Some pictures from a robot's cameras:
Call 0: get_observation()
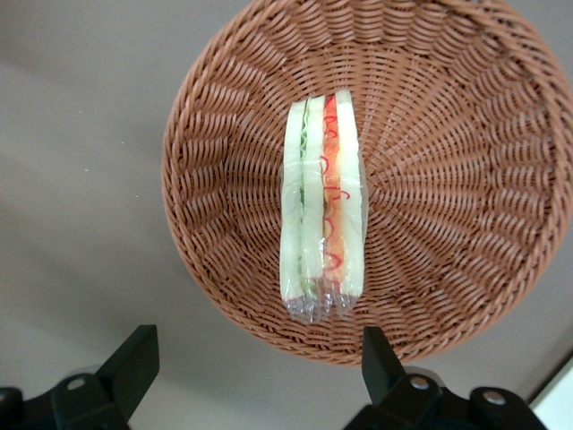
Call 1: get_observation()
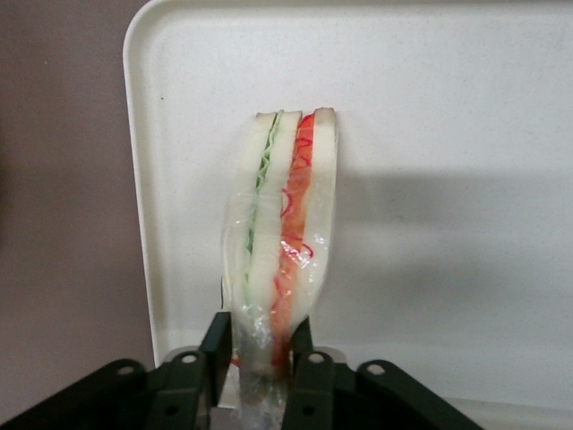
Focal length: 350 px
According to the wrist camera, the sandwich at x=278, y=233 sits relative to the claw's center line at 1.9 in up.
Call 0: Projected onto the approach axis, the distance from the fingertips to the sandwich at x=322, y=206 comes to 2.3 in.
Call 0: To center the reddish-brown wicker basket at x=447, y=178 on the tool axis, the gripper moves 5.5 in right and 2.6 in up.
